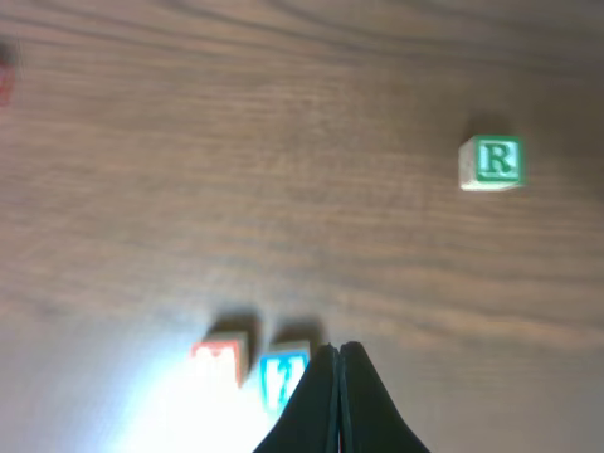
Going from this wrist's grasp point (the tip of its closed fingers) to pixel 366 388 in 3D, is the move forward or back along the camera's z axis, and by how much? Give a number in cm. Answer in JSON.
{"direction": "back", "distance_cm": 2.6}

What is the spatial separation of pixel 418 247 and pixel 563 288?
4.01 inches

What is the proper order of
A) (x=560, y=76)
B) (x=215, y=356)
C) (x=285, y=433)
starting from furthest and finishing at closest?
(x=560, y=76)
(x=215, y=356)
(x=285, y=433)

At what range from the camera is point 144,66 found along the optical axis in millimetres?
288

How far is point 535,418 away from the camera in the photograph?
0.848ft

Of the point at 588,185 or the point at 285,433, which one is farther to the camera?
the point at 588,185

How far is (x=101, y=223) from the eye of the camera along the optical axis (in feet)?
0.934

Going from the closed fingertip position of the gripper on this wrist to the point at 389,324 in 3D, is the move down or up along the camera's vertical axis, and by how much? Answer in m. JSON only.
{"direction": "down", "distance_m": 0.030}

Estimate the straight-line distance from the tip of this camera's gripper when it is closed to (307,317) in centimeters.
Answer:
17.9

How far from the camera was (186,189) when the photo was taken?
282 mm

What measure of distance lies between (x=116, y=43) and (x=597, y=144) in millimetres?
339

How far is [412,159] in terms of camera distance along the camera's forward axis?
0.893 ft

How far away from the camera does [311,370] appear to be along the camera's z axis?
0.253 feet

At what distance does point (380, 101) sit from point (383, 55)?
32 millimetres

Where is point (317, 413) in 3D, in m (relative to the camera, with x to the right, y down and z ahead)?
(0.003, 0.029, 0.063)

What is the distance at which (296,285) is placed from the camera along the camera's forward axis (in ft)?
0.898

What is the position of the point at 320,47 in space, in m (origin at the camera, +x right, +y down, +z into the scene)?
(0.013, -0.124, 0.280)

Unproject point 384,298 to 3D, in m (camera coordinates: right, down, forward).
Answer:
(0.055, 0.048, 0.269)

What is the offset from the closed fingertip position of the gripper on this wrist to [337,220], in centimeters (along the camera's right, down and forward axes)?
(1.7, -3.8, 17.9)

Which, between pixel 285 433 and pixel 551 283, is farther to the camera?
pixel 551 283

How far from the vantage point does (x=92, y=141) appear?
0.945 ft

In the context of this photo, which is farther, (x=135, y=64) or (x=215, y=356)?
(x=135, y=64)

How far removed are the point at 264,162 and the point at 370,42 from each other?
111 millimetres

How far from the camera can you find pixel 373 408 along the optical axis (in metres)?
0.062

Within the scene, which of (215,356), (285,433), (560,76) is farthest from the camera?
(560,76)

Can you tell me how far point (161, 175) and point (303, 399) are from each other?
0.245 metres

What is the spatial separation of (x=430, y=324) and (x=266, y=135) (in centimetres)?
16.8
